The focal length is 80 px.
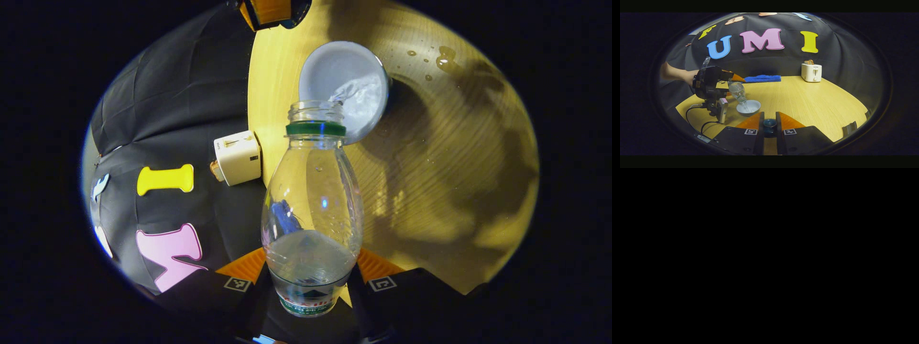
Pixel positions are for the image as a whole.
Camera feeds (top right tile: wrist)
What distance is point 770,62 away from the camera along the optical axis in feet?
2.167

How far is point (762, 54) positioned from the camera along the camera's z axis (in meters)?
0.625

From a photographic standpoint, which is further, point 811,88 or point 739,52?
point 739,52

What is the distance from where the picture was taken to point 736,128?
0.070 m

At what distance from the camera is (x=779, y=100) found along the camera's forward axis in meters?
0.358

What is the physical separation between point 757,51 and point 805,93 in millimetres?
564

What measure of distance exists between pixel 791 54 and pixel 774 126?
2.203 ft

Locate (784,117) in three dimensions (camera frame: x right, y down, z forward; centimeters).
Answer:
(2.4, 6.0, 11.3)

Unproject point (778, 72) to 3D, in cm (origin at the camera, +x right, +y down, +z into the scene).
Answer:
(8.0, -15.0, 71.3)

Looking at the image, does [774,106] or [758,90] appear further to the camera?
[758,90]

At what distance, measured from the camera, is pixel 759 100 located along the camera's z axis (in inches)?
14.67

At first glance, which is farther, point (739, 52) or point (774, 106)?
point (739, 52)

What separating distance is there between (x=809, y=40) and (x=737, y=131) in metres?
0.810

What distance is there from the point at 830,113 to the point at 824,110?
1.21 inches

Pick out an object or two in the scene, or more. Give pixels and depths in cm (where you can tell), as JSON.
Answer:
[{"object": "blue cloth", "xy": [762, 78], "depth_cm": 66.7}, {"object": "toaster", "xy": [811, 72], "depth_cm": 49.3}, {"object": "teacup", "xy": [748, 107]}, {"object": "table", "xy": [806, 100], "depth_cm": 32.0}, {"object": "bottle", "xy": [737, 91]}, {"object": "dark blue lid", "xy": [769, 125], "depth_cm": 9.7}]

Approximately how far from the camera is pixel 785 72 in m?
0.704

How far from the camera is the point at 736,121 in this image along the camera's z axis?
21.8 cm

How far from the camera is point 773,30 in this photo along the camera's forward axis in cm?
50.8
